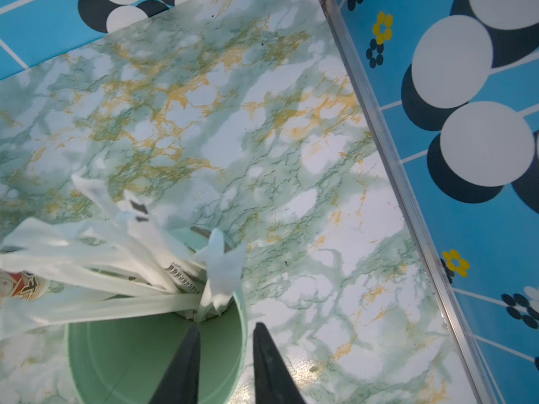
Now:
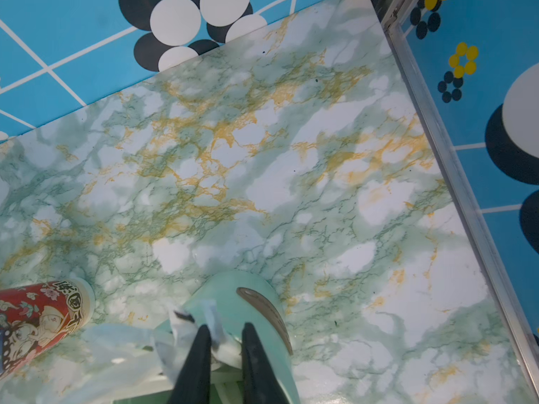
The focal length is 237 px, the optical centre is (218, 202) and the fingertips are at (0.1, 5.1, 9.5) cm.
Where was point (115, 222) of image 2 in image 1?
[68, 188]
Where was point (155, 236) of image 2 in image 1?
[113, 199]
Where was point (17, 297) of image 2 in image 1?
out of view
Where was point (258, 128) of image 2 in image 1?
[210, 89]
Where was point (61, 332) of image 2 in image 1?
[14, 297]
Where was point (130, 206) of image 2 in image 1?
[84, 171]
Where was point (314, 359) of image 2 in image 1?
[268, 297]
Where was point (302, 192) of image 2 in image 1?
[253, 148]
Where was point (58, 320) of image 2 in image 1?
[10, 285]
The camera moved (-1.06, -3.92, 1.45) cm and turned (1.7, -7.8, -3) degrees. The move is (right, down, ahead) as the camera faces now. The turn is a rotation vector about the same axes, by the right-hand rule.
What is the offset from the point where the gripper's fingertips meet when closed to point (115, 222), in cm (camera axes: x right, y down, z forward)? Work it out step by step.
Same point in image 1: (68, 188)
Lens distortion: small, but non-square pixels can throw off triangulation
Estimated depth: about 30.3 cm
Right of the camera: about -13.3 cm
Down from the camera: about 2.4 cm
From the fingertips = (right, down, depth) - fingertips = (-13.3, 2.4, 30.3) - (0.1, 5.1, 9.5) = (-13.4, -2.7, 20.8) cm
Between the fingers? no
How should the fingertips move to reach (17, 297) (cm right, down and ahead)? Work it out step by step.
Same point in image 1: out of view, so can't triangulate
Estimated depth: about 21.7 cm
Right of the camera: about -18.5 cm
Down from the camera: about 8.1 cm
From the fingertips = (right, down, depth) - fingertips = (-18.5, 8.1, 21.7) - (0.1, 5.1, 9.5) = (-18.6, 3.0, 12.2) cm
Between the fingers? no
